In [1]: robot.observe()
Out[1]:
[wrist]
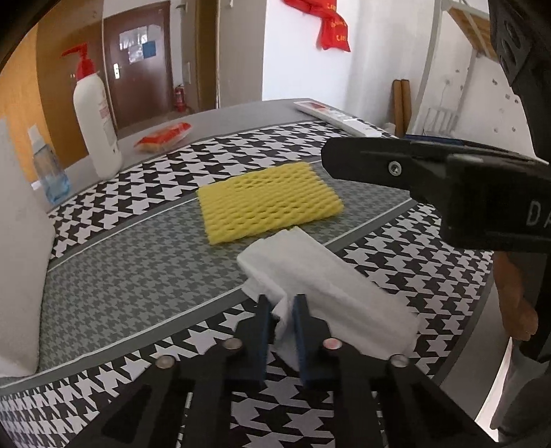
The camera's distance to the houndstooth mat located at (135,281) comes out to 13 cm.
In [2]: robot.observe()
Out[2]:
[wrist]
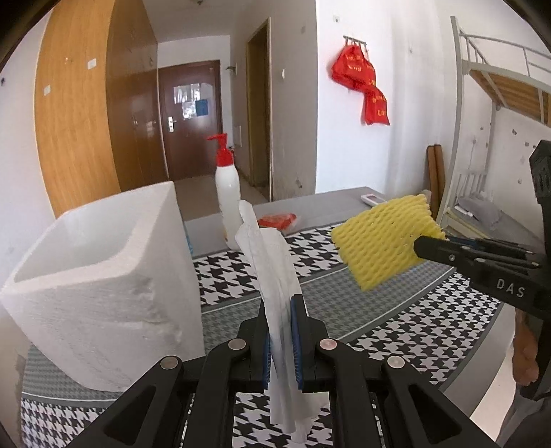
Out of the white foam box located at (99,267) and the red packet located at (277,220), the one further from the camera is the red packet.
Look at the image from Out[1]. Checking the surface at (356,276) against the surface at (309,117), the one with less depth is the surface at (356,276).
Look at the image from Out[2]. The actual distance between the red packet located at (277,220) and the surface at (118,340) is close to 35 cm.
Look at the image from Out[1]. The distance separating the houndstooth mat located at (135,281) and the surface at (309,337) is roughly 12 cm.
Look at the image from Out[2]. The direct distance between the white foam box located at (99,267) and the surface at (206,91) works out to 385 cm.
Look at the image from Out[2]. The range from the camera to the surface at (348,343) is 22 cm.
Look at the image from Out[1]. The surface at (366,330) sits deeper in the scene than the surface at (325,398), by 2 cm.
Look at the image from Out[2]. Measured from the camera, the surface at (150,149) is 220 cm away.
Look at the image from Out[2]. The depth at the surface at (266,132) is 266 cm.
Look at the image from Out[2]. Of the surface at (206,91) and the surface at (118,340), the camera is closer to the surface at (118,340).
